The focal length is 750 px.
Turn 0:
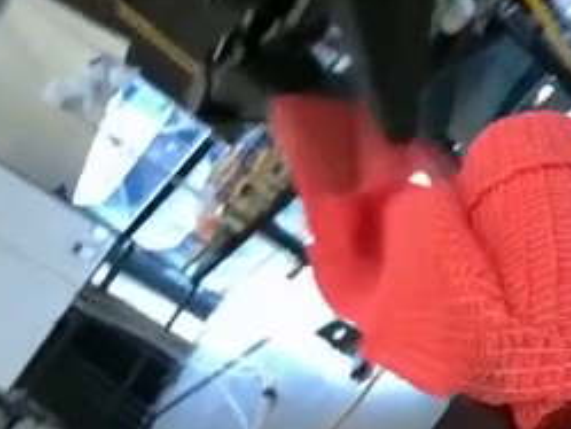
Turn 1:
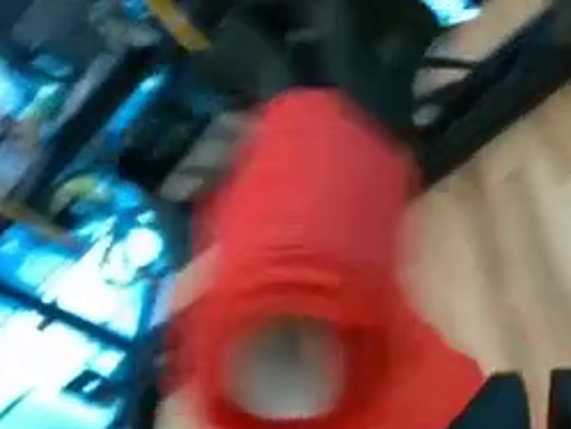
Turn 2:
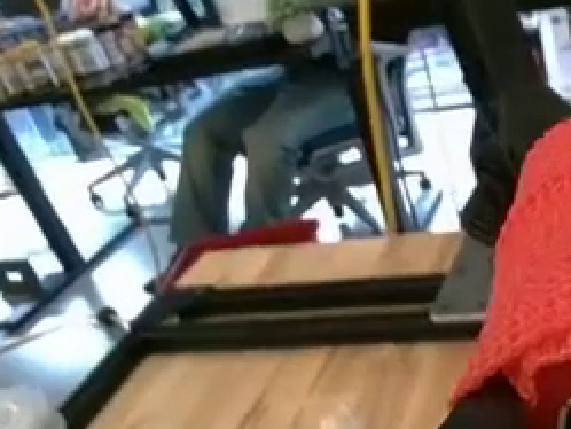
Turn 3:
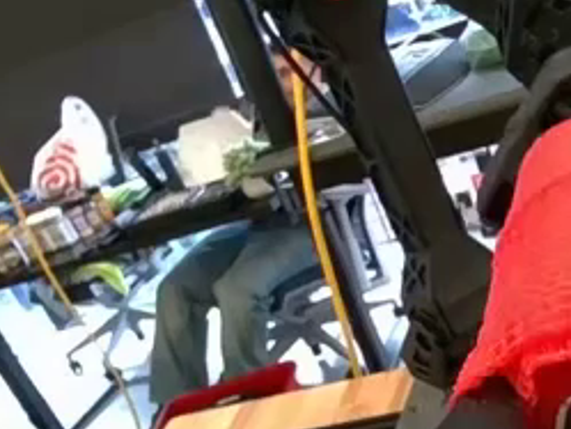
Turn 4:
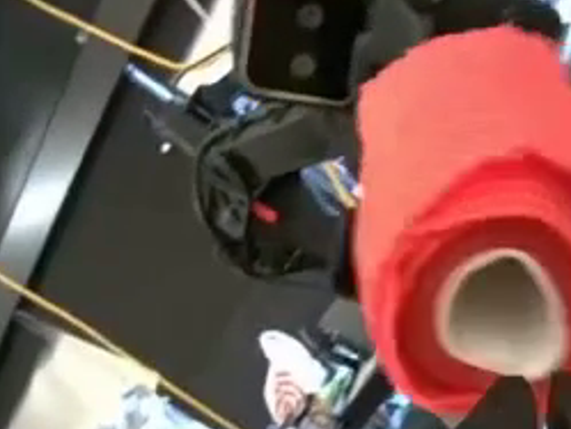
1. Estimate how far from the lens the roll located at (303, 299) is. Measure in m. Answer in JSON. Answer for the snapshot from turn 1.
{"result_m": 0.13}
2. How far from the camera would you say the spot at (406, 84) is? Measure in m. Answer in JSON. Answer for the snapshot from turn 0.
{"result_m": 0.27}
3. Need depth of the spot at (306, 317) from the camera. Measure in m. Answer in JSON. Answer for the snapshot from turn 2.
{"result_m": 0.66}
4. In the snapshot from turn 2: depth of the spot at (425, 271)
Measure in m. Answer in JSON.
{"result_m": 0.68}
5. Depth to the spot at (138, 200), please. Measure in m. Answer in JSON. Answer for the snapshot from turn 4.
{"result_m": 3.81}
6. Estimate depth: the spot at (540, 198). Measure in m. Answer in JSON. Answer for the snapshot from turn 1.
{"result_m": 0.46}
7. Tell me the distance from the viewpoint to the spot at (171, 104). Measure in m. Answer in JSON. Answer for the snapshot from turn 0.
{"result_m": 4.64}
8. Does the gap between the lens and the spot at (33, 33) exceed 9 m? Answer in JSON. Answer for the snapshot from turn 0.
{"result": false}
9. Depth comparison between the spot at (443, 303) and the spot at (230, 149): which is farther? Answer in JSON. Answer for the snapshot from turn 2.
{"result": "spot at (230, 149)"}
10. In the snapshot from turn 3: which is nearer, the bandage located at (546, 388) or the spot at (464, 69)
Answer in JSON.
{"result": "bandage located at (546, 388)"}
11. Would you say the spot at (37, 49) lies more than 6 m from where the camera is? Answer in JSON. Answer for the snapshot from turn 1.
{"result": false}
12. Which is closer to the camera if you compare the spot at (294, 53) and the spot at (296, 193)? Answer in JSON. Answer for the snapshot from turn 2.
{"result": "spot at (294, 53)"}
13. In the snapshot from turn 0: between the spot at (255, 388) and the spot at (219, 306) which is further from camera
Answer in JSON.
{"result": "spot at (219, 306)"}
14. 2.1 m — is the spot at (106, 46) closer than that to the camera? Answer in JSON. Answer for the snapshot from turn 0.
{"result": false}
